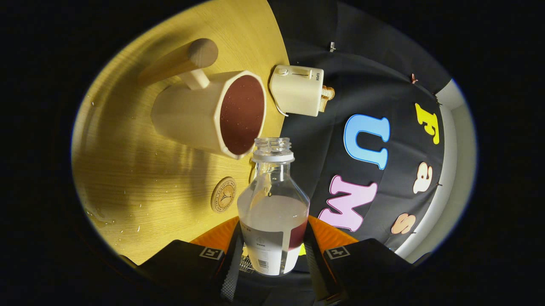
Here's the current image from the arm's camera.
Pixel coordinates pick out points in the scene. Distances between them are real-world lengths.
The point at x=202, y=155 from the point at x=347, y=161, distance? Use a full sentence.
The distance separating the point at x=202, y=155 and the point at x=347, y=161 is roughly 67.0 centimetres.
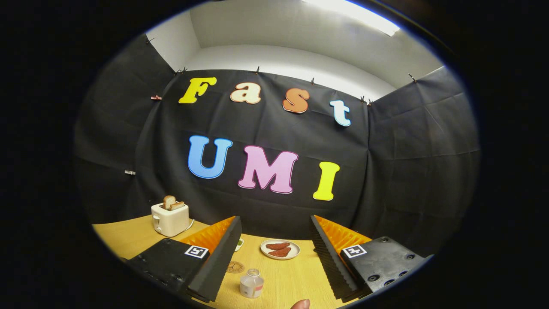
The point at x=185, y=216 from the point at x=290, y=88, distance? Use a full sentence.
The distance separating the point at x=185, y=216 and the point at x=290, y=88 is roughly 124.3 centimetres.
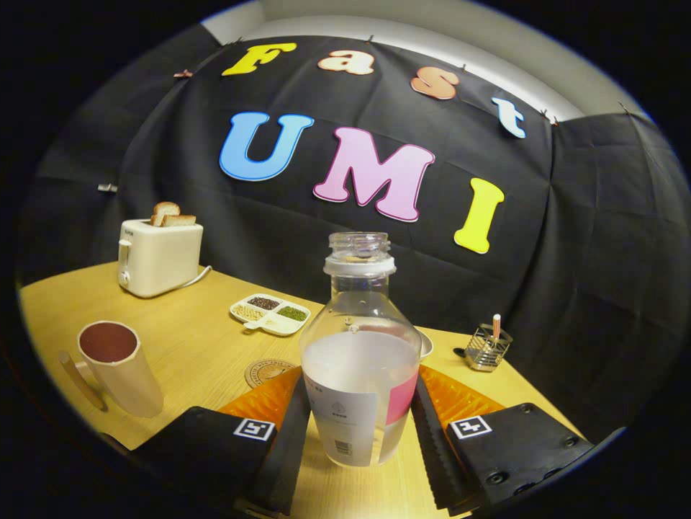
The snack tray @ x=274, y=312 from the round coaster @ x=266, y=371, distance? Use a full sentence.
The distance separating the snack tray @ x=274, y=312 and the round coaster @ x=266, y=371 is roughly 16.7 centimetres.
